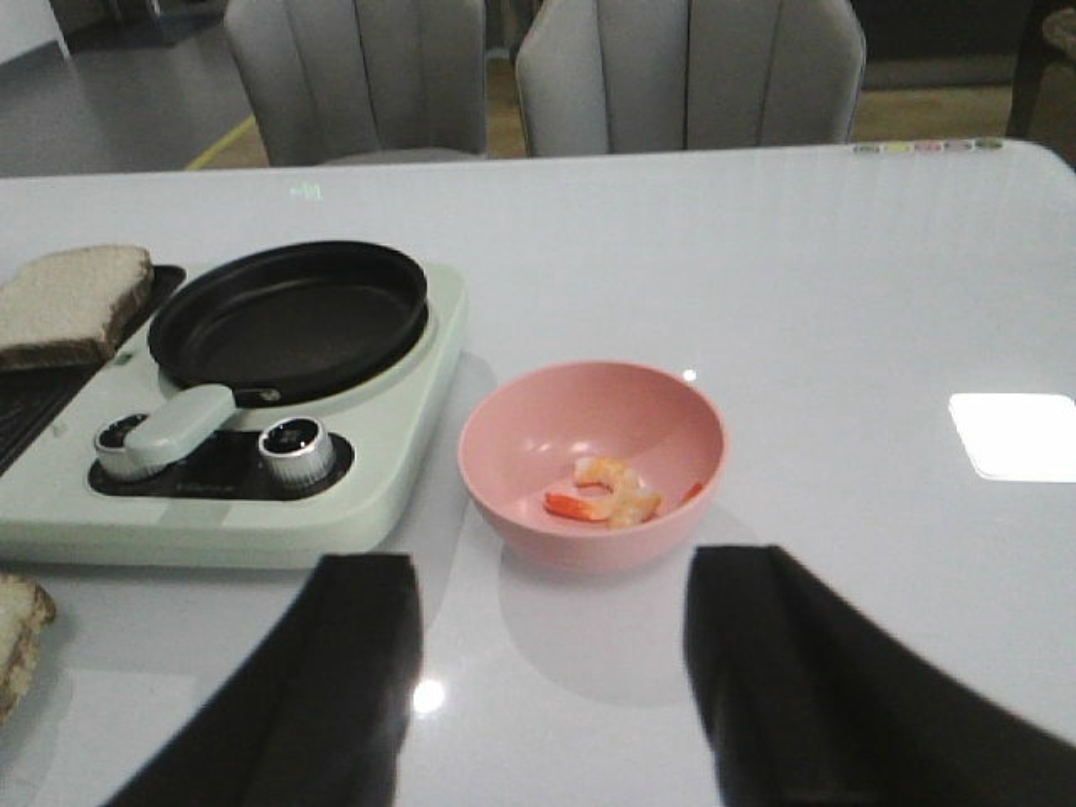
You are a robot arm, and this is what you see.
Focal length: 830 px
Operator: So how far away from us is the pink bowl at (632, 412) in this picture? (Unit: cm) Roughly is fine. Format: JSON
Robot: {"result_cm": 46}
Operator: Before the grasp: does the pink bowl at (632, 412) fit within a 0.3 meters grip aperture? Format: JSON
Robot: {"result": true}
